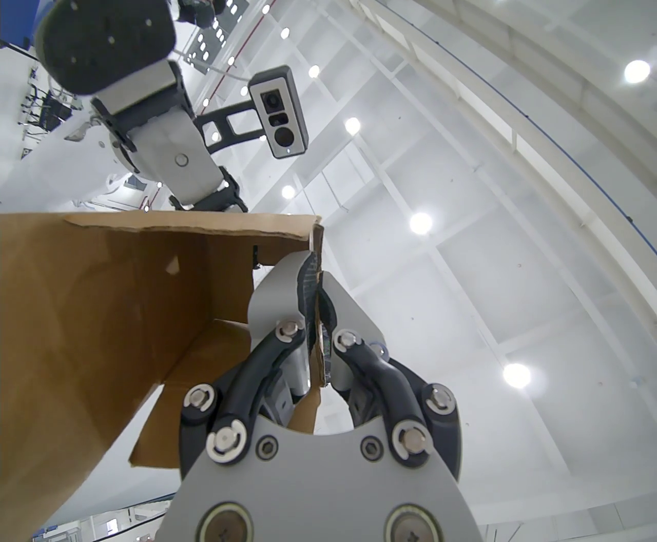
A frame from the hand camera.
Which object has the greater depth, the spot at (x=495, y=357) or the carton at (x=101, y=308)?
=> The spot at (x=495, y=357)
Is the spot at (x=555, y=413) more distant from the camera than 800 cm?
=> No
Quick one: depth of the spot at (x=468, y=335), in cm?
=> 456.4 cm
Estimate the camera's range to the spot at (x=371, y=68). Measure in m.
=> 5.312 m
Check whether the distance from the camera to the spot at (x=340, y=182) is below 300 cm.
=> No
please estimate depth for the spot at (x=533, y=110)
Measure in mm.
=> 3788 mm
